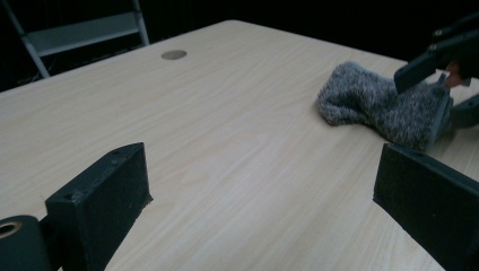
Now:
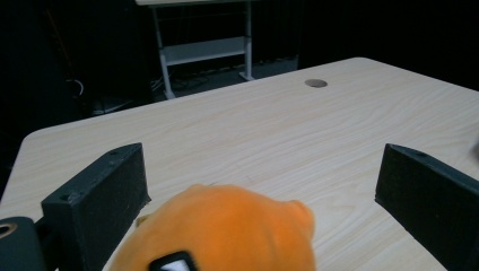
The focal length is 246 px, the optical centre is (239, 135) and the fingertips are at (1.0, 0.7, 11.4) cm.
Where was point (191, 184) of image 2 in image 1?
out of view
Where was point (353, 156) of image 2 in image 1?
[190, 136]
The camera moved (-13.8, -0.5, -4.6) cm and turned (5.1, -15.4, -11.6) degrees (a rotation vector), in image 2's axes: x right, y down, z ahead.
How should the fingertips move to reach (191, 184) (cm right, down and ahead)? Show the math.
Match in image 1: out of view, so can't triangulate
Estimated depth ~ 30.4 cm
Right of the camera = (x - centre x) * depth / focal length = (191 - 239) * 30.4 / 246 = -5.9 cm
Down from the camera = (y - centre y) * depth / focal length = (184 - 135) * 30.4 / 246 = 6.1 cm
From the fingertips = (right, down, depth) - fingertips = (-5.9, 6.1, 30.4) - (1.0, 0.7, 11.4) = (-6.9, 5.4, 19.0) cm
Between the fingers? no
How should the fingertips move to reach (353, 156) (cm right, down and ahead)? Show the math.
Match in image 1: (190, 136)
Lens distortion: small
Corrected for the turn = (190, 136) rotated by (-5.1, 15.4, 11.6) degrees = (255, 155)
Parallax in x = 255 - 353 = -98 px
Pixels from centre = 255 - 239 = 16 px
Depth = (focal length * move right - pixels from centre * move ahead) / parallax = (246 * (-13.8) - 16 * (-4.6)) / (-98) = (-3394.8 - (-73.6)) / (-98) = -3321.2 / (-98) = 33.9 cm
Right of the camera = (x - centre x) * depth / focal length = (353 - 239) * 33.9 / 246 = 15.7 cm
Down from the camera = (y - centre y) * depth / focal length = (156 - 135) * 33.9 / 246 = 2.9 cm
From the fingertips = (right, down, depth) - fingertips = (15.7, 2.9, 33.9) - (1.0, 0.7, 11.4) = (14.7, 2.2, 22.5) cm
Between the fingers? no
